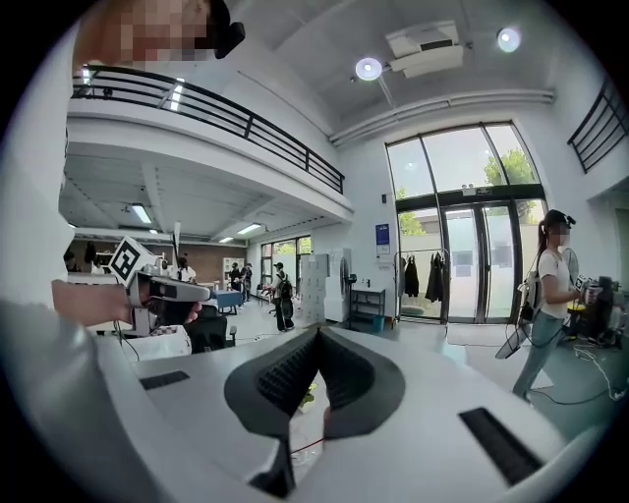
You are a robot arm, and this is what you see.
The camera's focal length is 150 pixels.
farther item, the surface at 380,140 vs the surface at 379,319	the surface at 380,140
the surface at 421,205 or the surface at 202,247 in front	the surface at 421,205
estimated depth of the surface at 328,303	4.0 m
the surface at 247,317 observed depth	4.6 m
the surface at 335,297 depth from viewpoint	3.9 m
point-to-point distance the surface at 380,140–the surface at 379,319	5.2 m
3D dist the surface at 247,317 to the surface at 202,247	4.2 m
